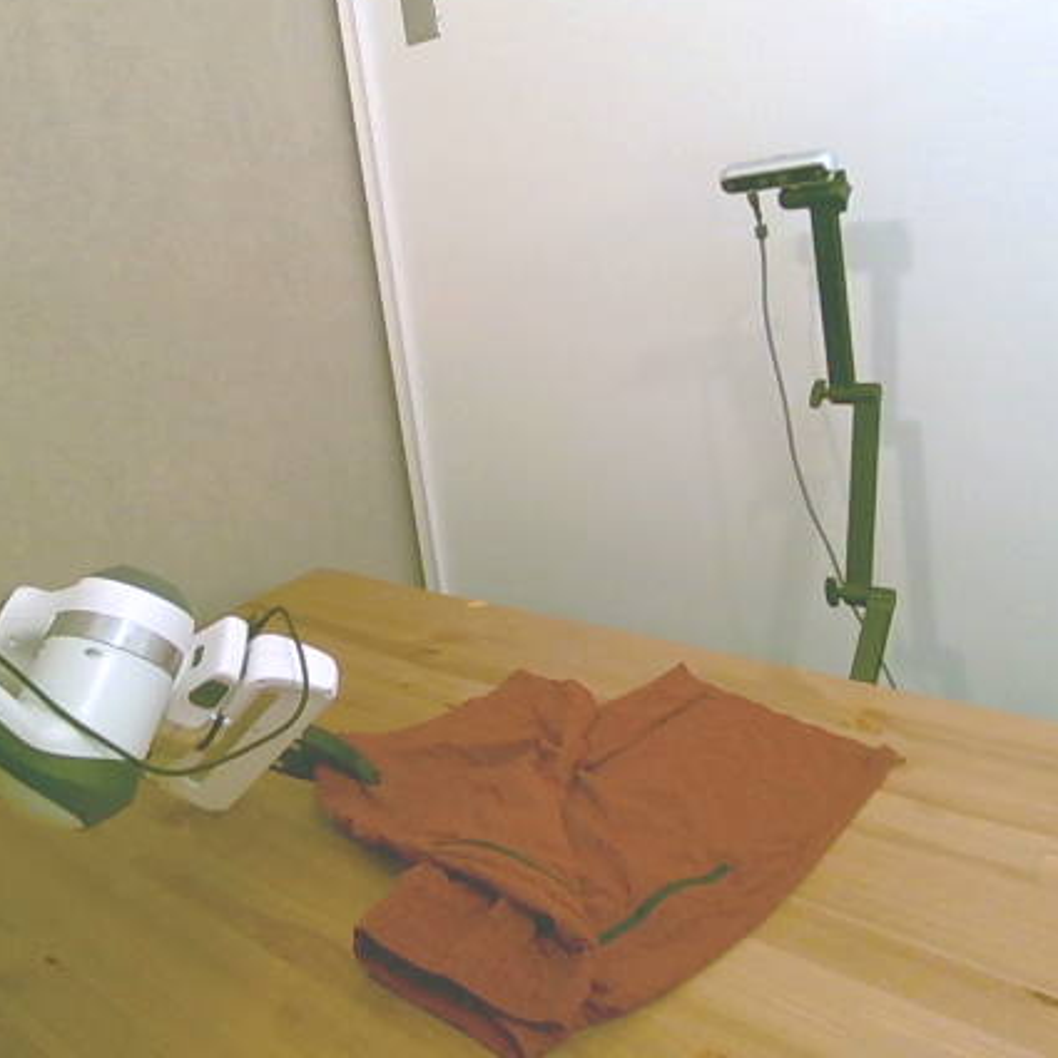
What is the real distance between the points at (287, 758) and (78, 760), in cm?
24.8
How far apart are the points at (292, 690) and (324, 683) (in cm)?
2.7
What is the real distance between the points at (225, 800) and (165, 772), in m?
0.061
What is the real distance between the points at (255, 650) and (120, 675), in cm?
13.8
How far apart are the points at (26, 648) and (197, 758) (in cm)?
18.8
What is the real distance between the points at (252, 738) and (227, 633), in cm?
10.1
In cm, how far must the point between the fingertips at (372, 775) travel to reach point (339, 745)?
4.7
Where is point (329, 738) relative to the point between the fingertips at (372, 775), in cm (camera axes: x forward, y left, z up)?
-2.5, 3.5, 4.1
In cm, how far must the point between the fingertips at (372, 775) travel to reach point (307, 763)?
6.6
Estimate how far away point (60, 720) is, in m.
0.638
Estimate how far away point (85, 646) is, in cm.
66.8
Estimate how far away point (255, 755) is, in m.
0.835
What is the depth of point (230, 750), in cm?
83.0
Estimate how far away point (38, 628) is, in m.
0.705
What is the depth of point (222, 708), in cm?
78.3
